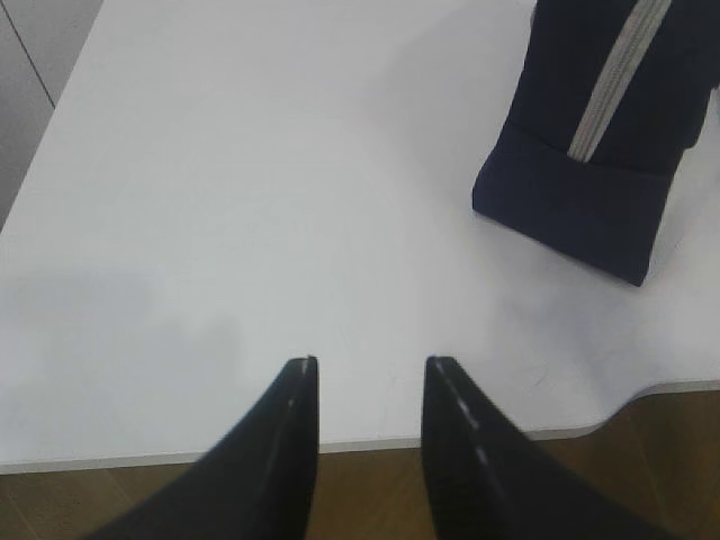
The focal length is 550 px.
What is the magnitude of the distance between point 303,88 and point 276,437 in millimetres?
499

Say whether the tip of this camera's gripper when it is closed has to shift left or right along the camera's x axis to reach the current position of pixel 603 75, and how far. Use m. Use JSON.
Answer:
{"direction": "right", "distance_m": 0.128}

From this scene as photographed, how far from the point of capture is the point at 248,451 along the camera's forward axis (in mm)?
81

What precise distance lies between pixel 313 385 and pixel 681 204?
0.43 m

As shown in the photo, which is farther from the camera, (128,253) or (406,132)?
(406,132)

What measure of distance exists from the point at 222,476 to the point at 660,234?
0.43m

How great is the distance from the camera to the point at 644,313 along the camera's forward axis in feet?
1.26

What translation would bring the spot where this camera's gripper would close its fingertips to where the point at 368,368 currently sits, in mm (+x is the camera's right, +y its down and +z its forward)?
(3, 45, 242)

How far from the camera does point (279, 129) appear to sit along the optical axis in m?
0.51

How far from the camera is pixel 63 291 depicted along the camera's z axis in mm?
397

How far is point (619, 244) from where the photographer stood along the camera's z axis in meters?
0.37

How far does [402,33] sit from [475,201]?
26.5 cm

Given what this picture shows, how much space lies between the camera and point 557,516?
65 mm

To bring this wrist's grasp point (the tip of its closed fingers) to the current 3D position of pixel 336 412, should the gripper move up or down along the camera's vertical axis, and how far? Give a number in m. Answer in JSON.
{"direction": "down", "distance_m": 0.068}

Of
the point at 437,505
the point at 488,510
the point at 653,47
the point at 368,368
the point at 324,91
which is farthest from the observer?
the point at 324,91

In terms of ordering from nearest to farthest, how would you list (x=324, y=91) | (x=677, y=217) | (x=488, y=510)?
(x=488, y=510)
(x=677, y=217)
(x=324, y=91)

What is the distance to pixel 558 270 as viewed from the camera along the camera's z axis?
40.8cm

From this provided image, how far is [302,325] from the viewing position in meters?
0.38

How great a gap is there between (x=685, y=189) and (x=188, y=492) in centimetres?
48.7

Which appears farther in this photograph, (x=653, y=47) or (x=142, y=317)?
(x=142, y=317)

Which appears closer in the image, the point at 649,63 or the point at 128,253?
the point at 649,63

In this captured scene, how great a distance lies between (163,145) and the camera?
49.2 centimetres

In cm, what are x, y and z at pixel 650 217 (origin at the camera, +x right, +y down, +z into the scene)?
(18.2, -2.1, 34.9)

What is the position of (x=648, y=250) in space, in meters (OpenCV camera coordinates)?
(0.191, -0.001, 0.370)

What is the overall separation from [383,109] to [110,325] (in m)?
0.30

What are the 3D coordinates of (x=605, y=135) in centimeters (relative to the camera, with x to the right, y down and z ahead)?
(14.1, -6.6, 31.9)

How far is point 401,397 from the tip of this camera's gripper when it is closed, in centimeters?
24.0
